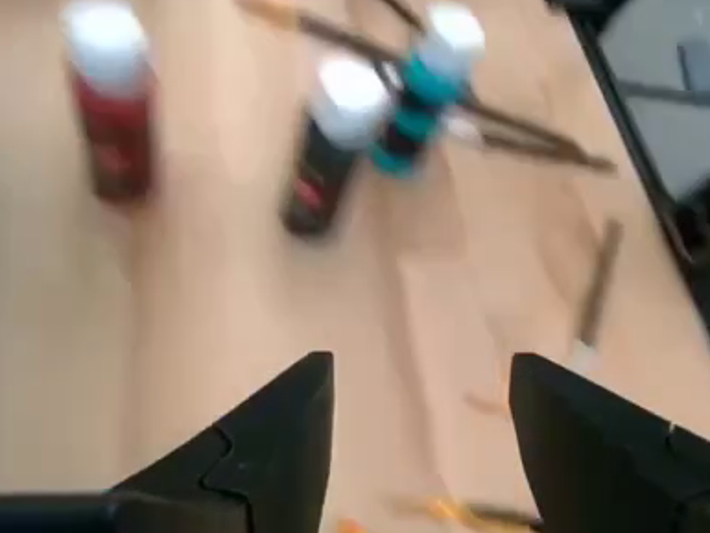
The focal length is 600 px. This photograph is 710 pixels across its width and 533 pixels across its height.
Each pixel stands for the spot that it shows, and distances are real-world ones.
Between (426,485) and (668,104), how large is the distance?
2.007m

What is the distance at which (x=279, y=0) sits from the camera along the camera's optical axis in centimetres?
41.6

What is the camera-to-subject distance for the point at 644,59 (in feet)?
6.585

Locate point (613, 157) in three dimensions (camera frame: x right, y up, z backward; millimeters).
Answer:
(186, 78, -425)

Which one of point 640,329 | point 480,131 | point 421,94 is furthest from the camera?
point 480,131

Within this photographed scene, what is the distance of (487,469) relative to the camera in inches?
11.22

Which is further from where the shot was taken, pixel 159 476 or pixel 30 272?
pixel 30 272

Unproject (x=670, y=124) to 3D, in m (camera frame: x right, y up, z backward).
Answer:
(0.997, 0.448, -1.859)

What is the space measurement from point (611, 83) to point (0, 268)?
0.439m

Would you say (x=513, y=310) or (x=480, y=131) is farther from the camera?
(x=480, y=131)

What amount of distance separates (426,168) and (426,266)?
0.071m

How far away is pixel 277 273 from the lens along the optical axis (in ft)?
1.017

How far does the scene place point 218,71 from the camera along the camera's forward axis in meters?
0.369

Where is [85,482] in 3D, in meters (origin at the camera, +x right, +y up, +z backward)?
(-0.108, -0.087, -0.240)

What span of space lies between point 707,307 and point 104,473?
357 mm

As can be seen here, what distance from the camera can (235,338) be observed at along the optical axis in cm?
28.6

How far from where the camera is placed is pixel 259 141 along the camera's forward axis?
1.149 ft

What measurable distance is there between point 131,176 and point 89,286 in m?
0.056

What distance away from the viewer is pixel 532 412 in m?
0.093

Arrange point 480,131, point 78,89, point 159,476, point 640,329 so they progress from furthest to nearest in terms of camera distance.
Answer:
point 480,131, point 640,329, point 78,89, point 159,476

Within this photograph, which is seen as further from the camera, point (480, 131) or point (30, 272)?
point (480, 131)

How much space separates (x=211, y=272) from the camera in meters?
0.301

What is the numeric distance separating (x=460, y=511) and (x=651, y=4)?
2.471 m
